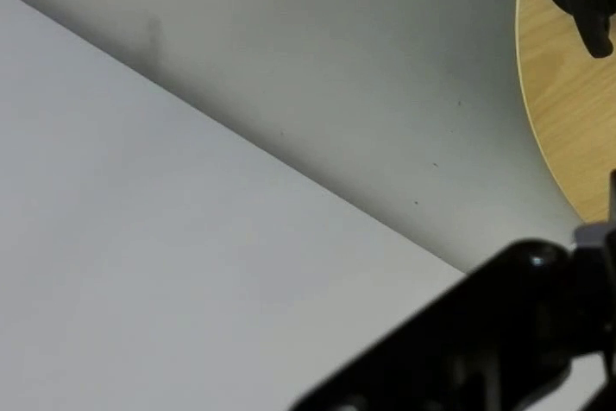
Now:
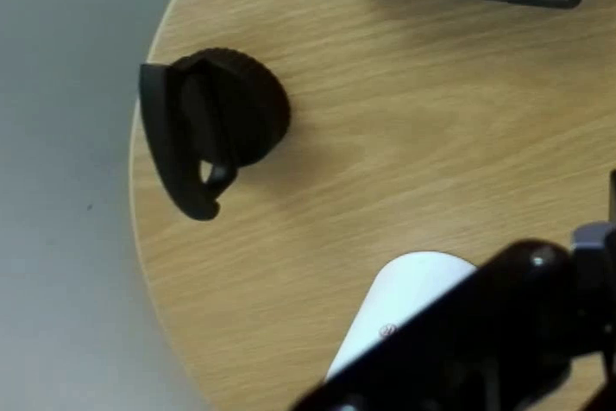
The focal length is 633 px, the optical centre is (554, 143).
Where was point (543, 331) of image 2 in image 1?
on the gripper
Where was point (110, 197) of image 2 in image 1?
[467, 94]
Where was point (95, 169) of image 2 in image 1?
[451, 76]
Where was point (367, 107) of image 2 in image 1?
out of view
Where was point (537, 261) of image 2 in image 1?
on the gripper
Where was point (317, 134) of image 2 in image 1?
out of view
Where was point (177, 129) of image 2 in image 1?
out of view
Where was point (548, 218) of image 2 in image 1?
out of view
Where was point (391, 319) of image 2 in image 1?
out of view
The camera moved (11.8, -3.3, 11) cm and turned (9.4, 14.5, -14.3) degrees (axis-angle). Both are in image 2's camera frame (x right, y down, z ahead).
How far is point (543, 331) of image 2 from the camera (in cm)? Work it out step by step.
Same point in image 1: it moves with the camera, so can't triangulate
Depth by eye ≈ 11.9 cm
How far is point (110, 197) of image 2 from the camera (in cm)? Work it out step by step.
Same point in image 1: (467, 94)
Lens distortion: small
Without the rotation = (467, 94) rotated by (-9.4, -14.5, 14.3) degrees = (299, 155)
Shift in x = 299 - 110 = 189 px
Pixels from centre = 299 - 554 = -255 px
Depth = (focal length * move right - pixels from centre * move ahead) / shift = (633 * 11.8 - (-255) * 11) / 189 = (7469.4 - (-2805)) / 189 = 10274.4 / 189 = 54.4 cm
